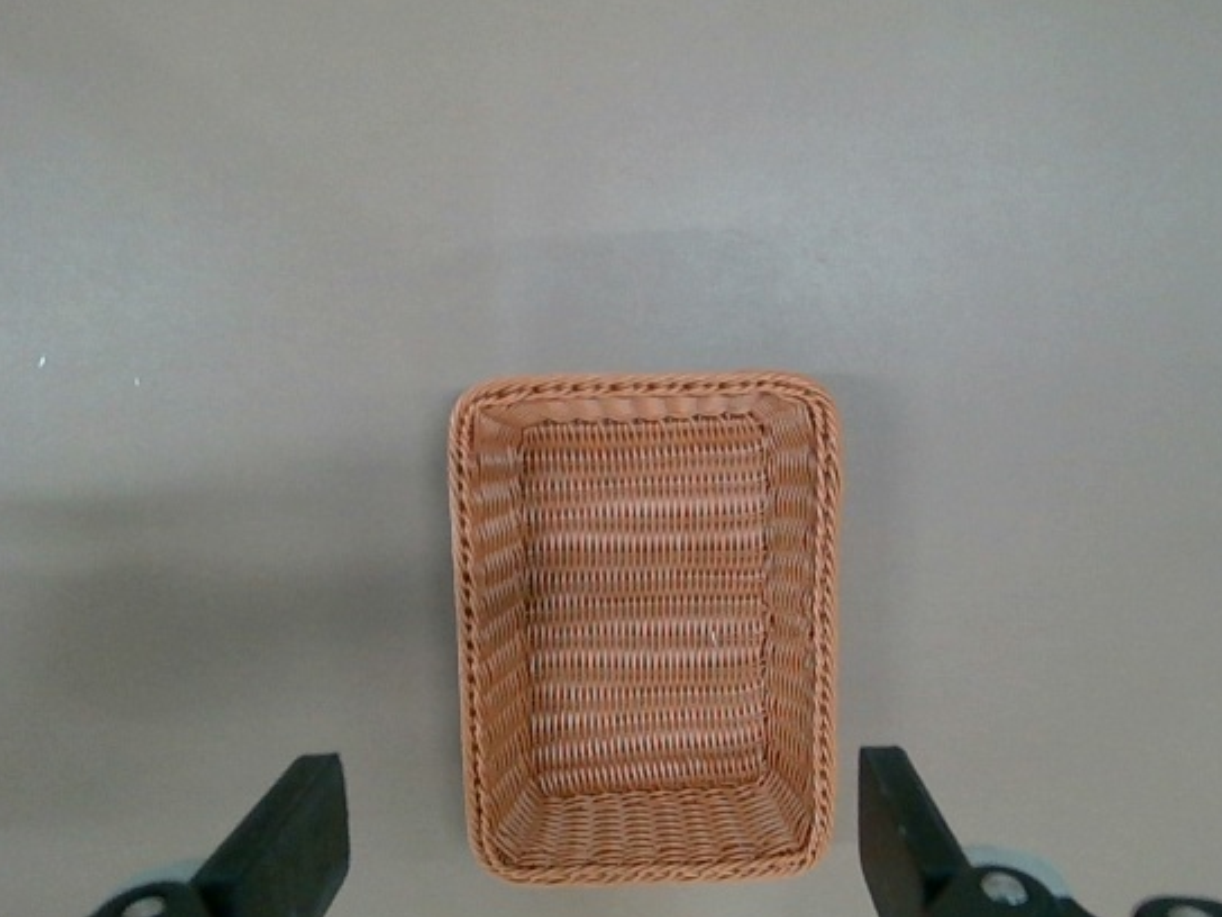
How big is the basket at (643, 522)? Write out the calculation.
Actual span ≈ 33.1 cm
Edges: (643, 375), (650, 878)
Span in pixels = √((650 − 643)² + (878 − 375)²) = 503 px
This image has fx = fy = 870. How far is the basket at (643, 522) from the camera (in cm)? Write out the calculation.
Depth = focal length × actual span ÷ span in pixels = 870 × 33.1 ÷ 503 = 57.3 cm
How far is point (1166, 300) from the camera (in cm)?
58.9
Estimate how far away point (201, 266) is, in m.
0.580
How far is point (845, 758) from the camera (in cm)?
63.4
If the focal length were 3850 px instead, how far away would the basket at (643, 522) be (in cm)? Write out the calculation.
Depth = focal length × actual span ÷ span in pixels = 3850 × 33.1 ÷ 503 = 253.3 cm
